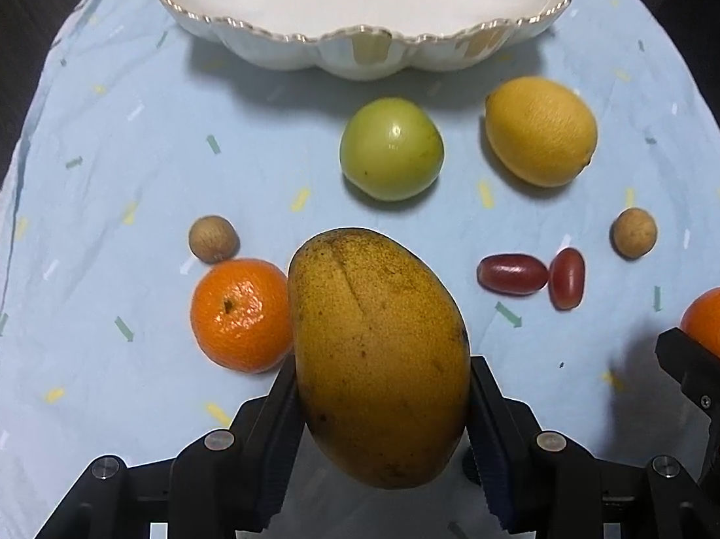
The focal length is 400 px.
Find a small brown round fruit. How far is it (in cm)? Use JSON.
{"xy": [212, 236], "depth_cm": 17.3}
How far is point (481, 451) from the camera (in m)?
0.087
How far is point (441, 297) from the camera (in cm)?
10.6
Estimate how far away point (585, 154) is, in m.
0.175
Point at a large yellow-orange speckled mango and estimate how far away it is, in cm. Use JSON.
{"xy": [380, 331], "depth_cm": 9.5}
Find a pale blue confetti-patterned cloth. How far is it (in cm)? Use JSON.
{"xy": [151, 130], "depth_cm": 20.8}
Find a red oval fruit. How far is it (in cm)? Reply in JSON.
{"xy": [507, 272], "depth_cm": 17.9}
